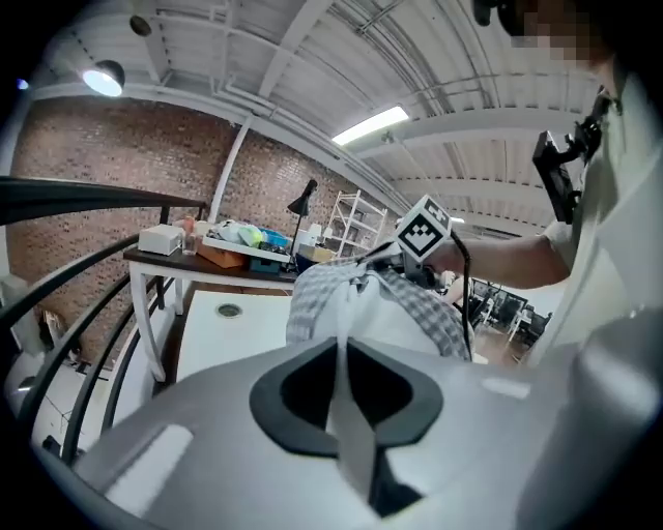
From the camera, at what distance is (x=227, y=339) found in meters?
0.247

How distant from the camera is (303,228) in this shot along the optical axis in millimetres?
3048

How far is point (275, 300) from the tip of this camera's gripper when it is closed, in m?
0.409

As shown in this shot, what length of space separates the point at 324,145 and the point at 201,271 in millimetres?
2887

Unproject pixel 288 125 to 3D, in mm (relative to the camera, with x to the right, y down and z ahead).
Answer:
(-764, -2208, 2020)

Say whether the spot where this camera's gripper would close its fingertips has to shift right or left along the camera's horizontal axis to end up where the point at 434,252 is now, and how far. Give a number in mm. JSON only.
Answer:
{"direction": "right", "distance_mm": 157}

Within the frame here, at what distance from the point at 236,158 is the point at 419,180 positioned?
372.7 cm

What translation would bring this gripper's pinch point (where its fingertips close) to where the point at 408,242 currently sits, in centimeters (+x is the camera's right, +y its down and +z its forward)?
(10.6, -8.3, 12.3)

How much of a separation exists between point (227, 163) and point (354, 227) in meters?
2.896

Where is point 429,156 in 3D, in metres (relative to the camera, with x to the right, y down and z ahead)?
(1.710, -1.925, 2.313)

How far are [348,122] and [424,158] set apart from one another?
1.536 metres

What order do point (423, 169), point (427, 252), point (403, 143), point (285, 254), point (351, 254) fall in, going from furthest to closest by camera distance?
point (351, 254)
point (423, 169)
point (403, 143)
point (285, 254)
point (427, 252)

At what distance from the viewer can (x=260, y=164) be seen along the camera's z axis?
226.2 cm

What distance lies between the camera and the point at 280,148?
234.4cm

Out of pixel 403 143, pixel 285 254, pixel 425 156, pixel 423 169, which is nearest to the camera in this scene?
pixel 285 254

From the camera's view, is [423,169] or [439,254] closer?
[439,254]

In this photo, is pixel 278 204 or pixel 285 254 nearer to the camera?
pixel 285 254

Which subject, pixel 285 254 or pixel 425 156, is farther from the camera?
pixel 425 156

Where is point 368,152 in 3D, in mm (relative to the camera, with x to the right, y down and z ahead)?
(567, -1912, 2401)

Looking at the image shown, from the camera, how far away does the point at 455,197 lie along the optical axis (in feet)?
10.523

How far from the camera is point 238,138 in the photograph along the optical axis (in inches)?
71.69

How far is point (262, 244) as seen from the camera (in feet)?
2.267

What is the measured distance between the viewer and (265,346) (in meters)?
0.271

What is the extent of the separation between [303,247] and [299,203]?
0.897 ft

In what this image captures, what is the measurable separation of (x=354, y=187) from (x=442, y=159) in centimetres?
193.8

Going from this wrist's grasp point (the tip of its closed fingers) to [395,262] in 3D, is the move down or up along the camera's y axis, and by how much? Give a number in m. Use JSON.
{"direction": "up", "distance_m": 0.052}

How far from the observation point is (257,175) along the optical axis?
2.297 m
